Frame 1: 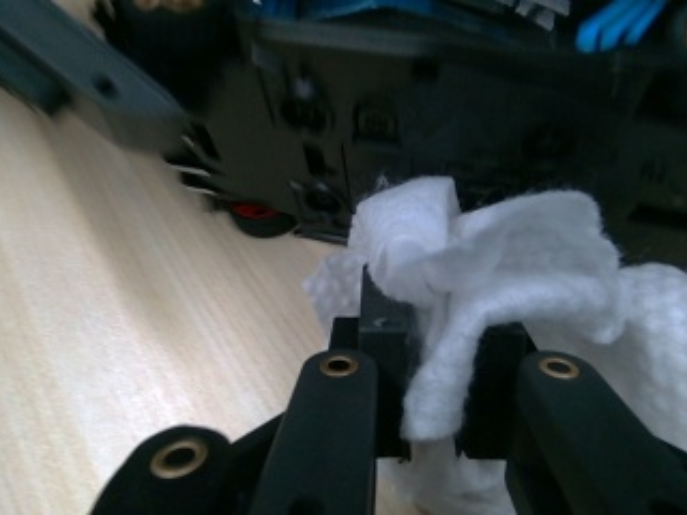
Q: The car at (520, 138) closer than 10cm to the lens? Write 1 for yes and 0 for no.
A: 1
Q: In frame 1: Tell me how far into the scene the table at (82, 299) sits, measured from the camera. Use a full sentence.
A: Seen from the camera, the table at (82, 299) lies at a depth of 12.7cm.
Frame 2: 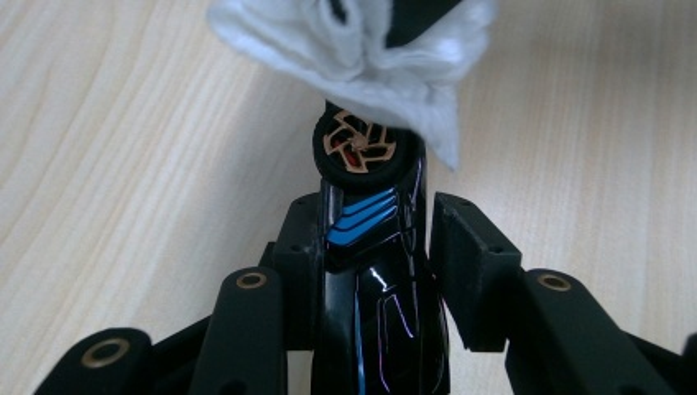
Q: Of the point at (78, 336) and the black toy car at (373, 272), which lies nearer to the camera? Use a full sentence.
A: For the point at (78, 336) versus the black toy car at (373, 272), closer to the camera is the black toy car at (373, 272).
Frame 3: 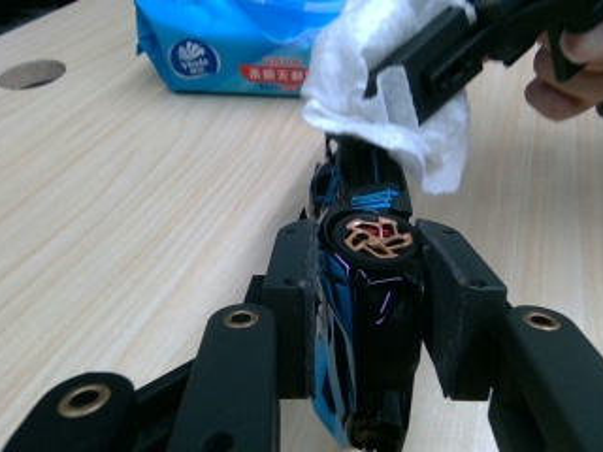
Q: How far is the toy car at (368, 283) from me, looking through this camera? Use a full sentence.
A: The distance from the camera to the toy car at (368, 283) comes out to 7.7cm.
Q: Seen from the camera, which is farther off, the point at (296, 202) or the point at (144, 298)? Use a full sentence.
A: Of the point at (296, 202) and the point at (144, 298), the camera is farther from the point at (296, 202).
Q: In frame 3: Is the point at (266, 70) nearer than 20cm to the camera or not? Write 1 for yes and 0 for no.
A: 0
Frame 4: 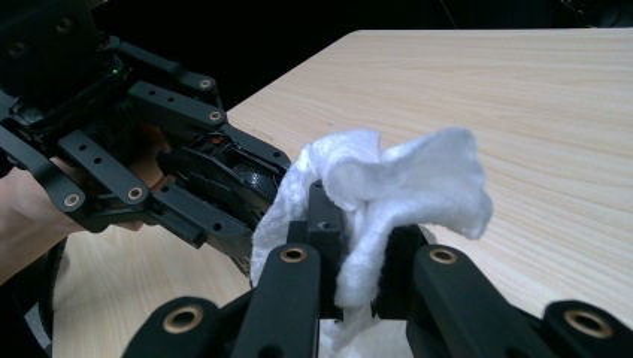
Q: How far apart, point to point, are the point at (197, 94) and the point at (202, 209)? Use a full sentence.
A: The real-world distance between the point at (197, 94) and the point at (202, 209) is approximately 6.5cm.
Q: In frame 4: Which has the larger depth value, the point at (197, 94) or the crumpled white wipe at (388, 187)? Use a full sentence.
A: Between the crumpled white wipe at (388, 187) and the point at (197, 94), the one that lies farther from the camera is the point at (197, 94).
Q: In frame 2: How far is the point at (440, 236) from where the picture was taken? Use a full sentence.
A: Looking through the camera, the point at (440, 236) is about 9.1cm away.
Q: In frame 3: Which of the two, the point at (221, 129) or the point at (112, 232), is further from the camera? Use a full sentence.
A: Measured from the camera, the farther of the point at (221, 129) and the point at (112, 232) is the point at (221, 129).
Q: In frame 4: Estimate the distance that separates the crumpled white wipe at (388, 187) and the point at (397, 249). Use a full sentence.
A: The distance separating the crumpled white wipe at (388, 187) and the point at (397, 249) is roughly 1.6cm.
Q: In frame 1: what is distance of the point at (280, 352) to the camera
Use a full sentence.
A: Relative to the camera, the point at (280, 352) sits at a depth of 11.5cm.
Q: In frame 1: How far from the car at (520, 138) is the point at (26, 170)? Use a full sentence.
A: The segment joining the point at (26, 170) and the car at (520, 138) has a length of 14.8cm.
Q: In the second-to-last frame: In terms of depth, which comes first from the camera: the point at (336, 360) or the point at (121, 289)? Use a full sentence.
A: Between the point at (336, 360) and the point at (121, 289), the lens is nearest to the point at (336, 360).
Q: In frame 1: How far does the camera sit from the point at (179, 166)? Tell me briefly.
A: The camera is separated from the point at (179, 166) by 11.9cm.
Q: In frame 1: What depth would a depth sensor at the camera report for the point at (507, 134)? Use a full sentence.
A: In camera coordinates, the point at (507, 134) has a depth of 8.4cm.
